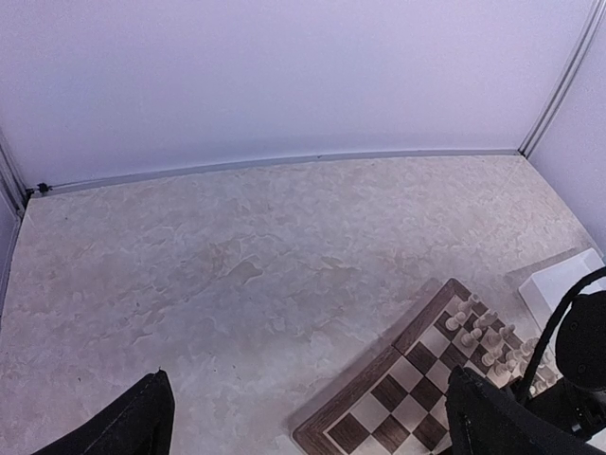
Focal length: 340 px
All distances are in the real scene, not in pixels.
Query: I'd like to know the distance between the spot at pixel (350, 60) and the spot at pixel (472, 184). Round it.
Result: Roughly 34 centimeters.
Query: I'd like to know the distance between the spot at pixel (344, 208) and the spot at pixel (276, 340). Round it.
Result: Roughly 23 centimeters.
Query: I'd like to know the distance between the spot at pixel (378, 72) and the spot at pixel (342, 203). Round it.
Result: Roughly 23 centimeters.
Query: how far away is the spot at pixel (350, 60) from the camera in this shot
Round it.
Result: Roughly 47 centimeters.
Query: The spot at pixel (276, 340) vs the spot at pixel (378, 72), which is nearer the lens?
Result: The spot at pixel (276, 340).
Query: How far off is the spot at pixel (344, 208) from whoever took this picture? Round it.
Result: Roughly 50 centimeters.
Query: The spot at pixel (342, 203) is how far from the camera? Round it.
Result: Roughly 51 centimeters.
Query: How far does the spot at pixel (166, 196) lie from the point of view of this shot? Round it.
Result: Roughly 46 centimeters.
